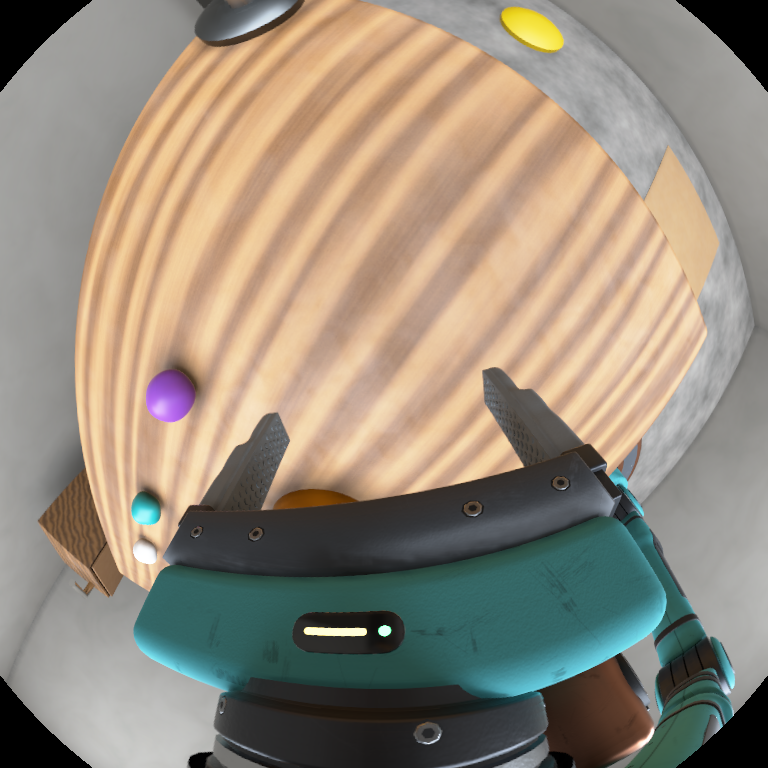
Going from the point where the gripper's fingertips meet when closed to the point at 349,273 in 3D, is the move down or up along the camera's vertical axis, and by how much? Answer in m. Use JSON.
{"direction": "up", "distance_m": 0.093}

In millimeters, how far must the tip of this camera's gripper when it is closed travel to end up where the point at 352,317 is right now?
90

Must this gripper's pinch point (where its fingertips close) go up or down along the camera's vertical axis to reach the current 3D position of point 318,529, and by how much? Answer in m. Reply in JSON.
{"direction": "down", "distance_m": 0.020}

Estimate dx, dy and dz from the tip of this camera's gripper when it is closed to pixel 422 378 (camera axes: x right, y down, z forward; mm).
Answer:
(33, -17, 83)

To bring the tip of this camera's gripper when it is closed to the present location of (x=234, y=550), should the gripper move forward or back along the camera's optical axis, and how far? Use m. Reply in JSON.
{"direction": "back", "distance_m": 0.098}

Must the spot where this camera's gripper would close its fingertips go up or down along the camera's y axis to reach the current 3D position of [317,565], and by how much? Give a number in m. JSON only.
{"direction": "down", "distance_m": 0.024}

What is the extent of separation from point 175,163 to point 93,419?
1.117 ft

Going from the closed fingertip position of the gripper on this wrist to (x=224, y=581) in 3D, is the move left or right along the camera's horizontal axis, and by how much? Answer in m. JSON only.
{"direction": "left", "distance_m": 0.032}

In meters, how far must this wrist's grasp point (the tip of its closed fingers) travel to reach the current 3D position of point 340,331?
0.09

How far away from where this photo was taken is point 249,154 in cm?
15.6

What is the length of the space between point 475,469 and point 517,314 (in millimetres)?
158

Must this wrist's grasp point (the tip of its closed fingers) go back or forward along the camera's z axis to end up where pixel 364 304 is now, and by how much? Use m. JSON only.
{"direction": "forward", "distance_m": 0.057}

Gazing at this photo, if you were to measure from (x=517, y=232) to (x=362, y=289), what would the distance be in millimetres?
128

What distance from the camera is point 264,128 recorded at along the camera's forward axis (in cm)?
14.7

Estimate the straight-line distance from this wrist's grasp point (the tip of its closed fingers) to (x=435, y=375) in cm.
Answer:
9.5

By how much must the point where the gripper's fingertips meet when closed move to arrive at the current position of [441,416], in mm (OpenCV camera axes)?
(52, 16, 98)

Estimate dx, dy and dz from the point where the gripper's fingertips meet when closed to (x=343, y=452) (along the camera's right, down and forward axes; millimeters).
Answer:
(-36, 51, 113)

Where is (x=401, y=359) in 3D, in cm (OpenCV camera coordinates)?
(1.4, -1.9, 22.8)

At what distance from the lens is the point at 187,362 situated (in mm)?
225

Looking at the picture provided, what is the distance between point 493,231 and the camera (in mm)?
186
